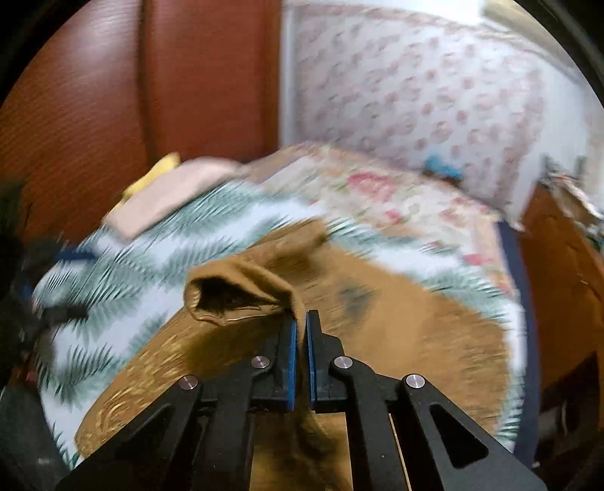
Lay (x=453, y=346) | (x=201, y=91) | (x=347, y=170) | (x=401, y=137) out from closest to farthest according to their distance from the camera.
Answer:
(x=453, y=346) → (x=201, y=91) → (x=347, y=170) → (x=401, y=137)

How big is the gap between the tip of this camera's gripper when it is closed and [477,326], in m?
0.288

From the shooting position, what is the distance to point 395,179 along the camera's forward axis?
127.8 centimetres

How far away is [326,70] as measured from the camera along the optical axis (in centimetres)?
157.3

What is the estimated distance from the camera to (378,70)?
4.536 ft

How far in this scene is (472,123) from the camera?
1253 mm

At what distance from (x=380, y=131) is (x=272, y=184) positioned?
4.282 feet

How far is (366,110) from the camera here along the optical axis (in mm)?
1672

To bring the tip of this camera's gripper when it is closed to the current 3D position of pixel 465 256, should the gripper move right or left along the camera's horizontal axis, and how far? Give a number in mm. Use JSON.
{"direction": "right", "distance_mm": 670}

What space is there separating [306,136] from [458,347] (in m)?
2.286

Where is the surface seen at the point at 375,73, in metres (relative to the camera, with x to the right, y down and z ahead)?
(0.611, -1.525, 1.416)

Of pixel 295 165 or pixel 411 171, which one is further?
pixel 411 171

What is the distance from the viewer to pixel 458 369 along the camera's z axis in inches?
8.40

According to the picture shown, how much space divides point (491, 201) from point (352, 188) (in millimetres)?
1458

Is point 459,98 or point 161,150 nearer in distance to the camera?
point 161,150

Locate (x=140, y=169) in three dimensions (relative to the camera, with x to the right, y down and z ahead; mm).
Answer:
(-631, -349, 710)

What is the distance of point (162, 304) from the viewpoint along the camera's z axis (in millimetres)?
290

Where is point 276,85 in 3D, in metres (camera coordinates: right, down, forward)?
(-0.143, -1.007, 1.088)

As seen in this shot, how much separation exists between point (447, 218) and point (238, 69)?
126.8cm

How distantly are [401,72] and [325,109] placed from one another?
800 mm

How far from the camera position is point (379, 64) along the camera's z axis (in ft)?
4.391

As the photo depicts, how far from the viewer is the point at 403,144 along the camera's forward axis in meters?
1.699

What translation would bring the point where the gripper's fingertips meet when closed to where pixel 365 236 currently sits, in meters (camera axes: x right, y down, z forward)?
(0.115, -0.075, 0.276)

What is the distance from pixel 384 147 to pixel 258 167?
1232 millimetres

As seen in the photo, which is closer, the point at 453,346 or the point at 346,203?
the point at 453,346

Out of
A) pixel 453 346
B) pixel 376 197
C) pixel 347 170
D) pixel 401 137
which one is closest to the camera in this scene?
pixel 453 346

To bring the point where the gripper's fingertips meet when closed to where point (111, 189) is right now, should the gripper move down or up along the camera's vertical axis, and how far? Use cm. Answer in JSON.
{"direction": "up", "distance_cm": 29.5}
